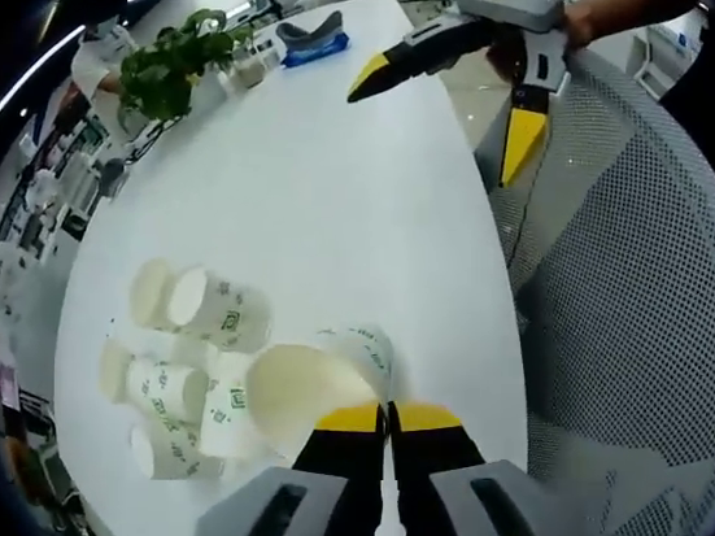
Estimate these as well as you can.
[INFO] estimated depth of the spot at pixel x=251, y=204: 33.3 centimeters
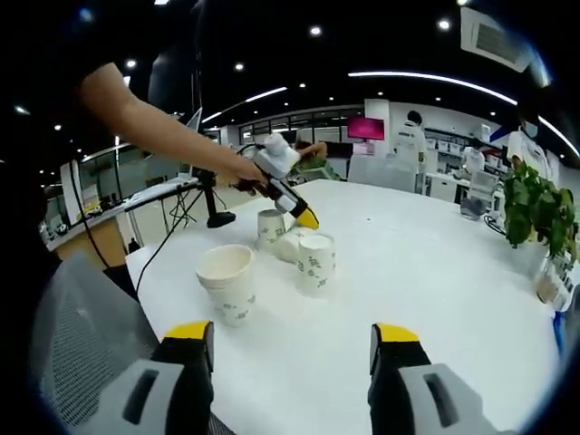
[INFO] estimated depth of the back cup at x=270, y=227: 39.0 centimeters
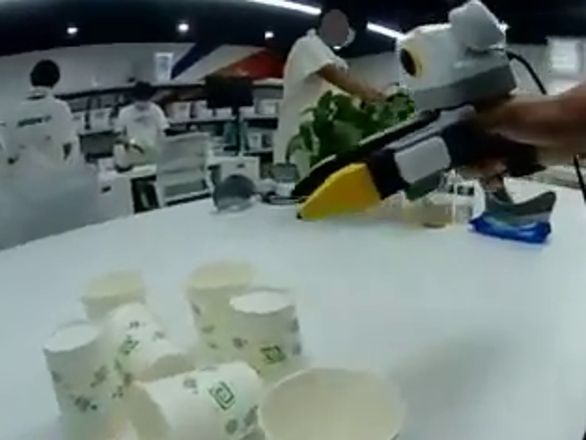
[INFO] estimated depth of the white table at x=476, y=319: 41.6 centimeters
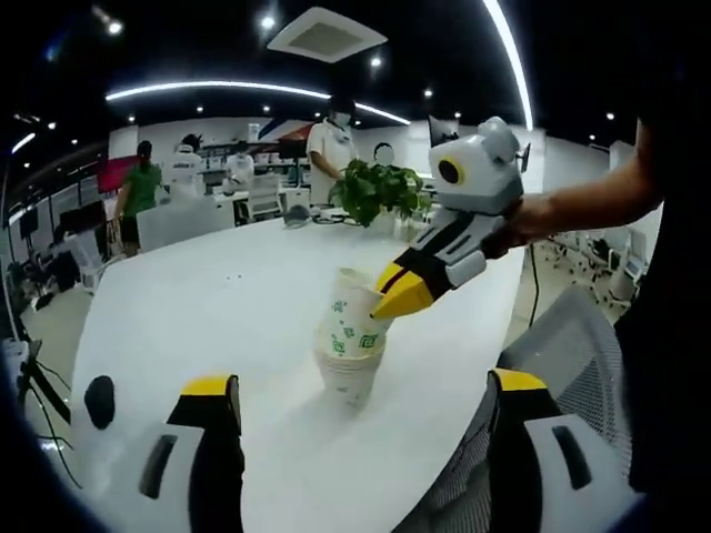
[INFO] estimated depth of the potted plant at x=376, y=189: 80.3 centimeters
